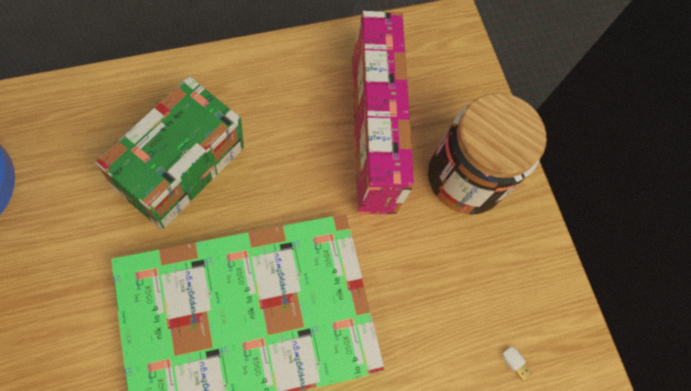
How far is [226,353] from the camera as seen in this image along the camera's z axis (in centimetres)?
56.4

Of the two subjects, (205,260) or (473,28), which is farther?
(473,28)

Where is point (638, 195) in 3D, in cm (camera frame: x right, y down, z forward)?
(47.2, 0.1, 100.8)

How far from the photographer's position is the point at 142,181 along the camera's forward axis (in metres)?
0.562

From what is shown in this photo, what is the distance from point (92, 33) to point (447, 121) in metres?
0.763

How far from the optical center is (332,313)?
58.7 centimetres

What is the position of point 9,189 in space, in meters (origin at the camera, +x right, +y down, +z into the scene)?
(-0.325, -0.006, 0.605)

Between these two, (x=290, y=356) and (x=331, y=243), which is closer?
(x=290, y=356)

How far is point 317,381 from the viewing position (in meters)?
0.565

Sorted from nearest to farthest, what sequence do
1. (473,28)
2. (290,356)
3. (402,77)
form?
1. (290,356)
2. (402,77)
3. (473,28)

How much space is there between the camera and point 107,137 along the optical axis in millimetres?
648

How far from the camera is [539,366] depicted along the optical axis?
61.9cm

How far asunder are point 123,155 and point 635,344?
94.8cm

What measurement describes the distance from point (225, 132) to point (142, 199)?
0.097 metres

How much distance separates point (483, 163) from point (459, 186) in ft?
0.183

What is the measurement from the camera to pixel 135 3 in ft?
3.625

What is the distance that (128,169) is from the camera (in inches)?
22.19

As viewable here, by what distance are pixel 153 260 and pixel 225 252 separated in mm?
66

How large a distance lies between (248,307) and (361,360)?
11.5 centimetres

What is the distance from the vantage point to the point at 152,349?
1.832 feet

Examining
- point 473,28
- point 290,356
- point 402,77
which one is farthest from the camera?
point 473,28

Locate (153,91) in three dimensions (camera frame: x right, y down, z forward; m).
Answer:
(-0.206, -0.111, 0.671)

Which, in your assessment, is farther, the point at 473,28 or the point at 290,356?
the point at 473,28
